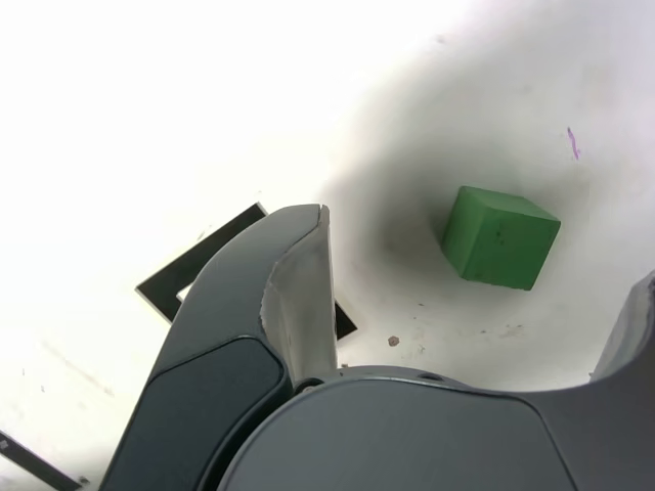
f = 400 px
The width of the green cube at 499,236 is 5.5 cm.
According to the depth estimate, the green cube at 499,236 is 19.6 cm from the camera.
